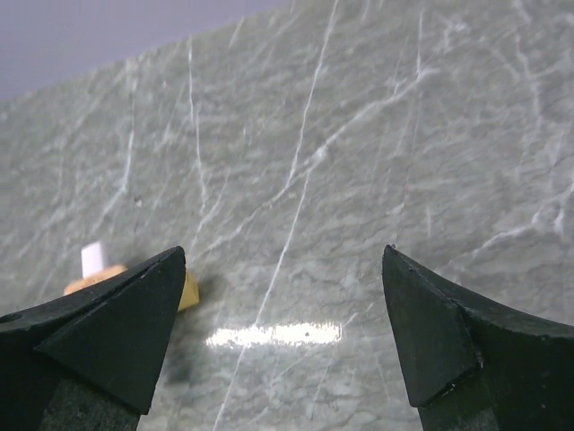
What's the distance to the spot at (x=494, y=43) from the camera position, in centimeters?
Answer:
~35.8cm
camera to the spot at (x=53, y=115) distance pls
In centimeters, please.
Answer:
~59.0cm
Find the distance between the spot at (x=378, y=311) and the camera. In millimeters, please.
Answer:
~289mm
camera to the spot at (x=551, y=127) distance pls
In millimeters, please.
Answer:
~304mm
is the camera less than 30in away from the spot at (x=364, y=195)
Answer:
Yes
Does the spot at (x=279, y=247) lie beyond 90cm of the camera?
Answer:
No
